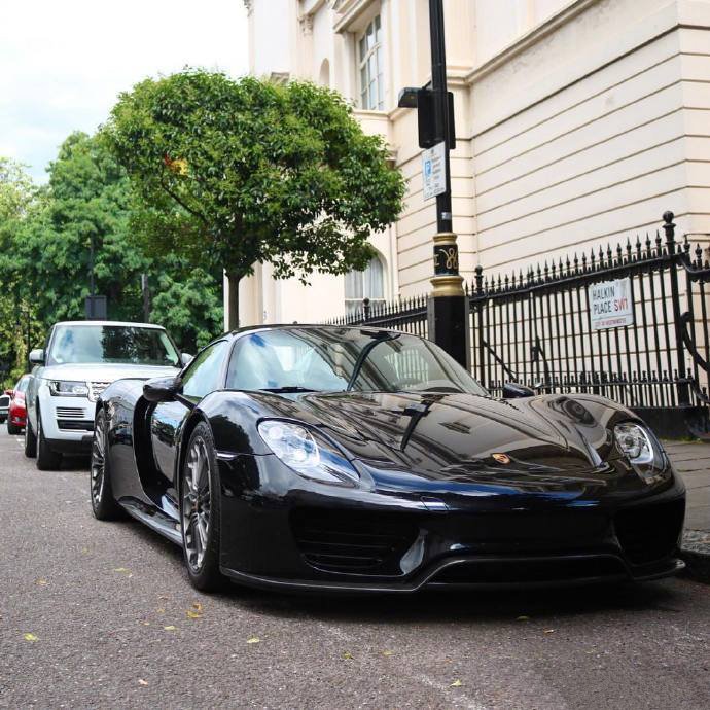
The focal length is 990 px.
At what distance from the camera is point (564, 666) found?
3176mm

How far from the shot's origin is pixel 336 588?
3.70 metres

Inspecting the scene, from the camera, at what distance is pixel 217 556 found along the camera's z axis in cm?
416

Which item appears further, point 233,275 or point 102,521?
point 233,275

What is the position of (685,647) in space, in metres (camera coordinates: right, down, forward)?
(1.13, 1.00, 3.39)

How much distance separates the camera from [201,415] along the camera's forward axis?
4.56m

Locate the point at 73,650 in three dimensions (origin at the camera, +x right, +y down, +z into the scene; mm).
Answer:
(-986, 1036, 3463)

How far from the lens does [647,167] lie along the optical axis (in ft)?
50.2

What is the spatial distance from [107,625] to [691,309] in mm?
7810

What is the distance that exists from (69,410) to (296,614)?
7075 mm

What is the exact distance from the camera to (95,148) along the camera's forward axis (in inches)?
1741

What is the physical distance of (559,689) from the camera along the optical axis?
2.95 meters

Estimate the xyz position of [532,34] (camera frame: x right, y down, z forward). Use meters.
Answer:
(3.33, -6.01, 18.53)

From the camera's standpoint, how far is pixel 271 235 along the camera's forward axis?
18156 mm

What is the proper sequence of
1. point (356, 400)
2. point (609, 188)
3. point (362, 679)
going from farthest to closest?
point (609, 188)
point (356, 400)
point (362, 679)

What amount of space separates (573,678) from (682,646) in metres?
0.57

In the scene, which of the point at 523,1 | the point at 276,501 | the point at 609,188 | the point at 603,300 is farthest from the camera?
the point at 523,1

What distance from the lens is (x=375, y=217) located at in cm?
1905

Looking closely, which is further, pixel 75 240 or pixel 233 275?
pixel 75 240

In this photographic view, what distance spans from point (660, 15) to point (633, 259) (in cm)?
612

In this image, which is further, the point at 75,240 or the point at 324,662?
the point at 75,240

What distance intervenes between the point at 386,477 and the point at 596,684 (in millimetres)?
1074

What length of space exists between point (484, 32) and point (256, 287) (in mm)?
14017
